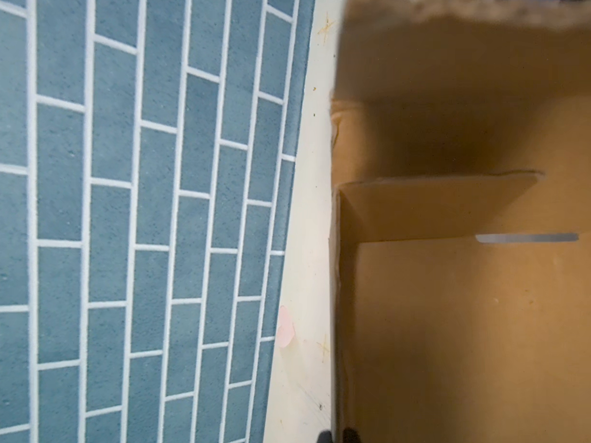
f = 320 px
* **measured depth of the surface at [66, 169] (metres):** 0.357
* **the surface at [79, 262] distance from viewpoint (metres):** 0.371
* **depth at the surface at [231, 352] (metres):** 0.461
* **depth difference (the surface at [283, 428] farther than the surface at [6, 80]) (metres):** 0.070
* **the surface at [211, 254] depth from viewpoint (metres):** 0.432
